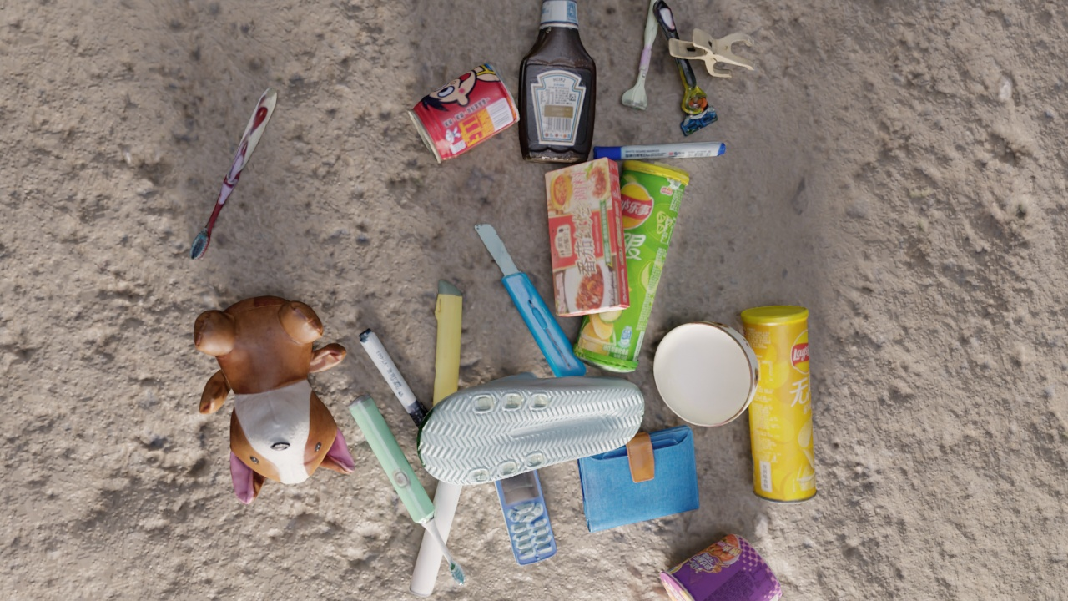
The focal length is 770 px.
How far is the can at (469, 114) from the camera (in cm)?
76.3
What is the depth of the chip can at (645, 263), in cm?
80.7
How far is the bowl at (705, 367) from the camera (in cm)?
83.1
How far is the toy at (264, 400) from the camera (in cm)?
74.5
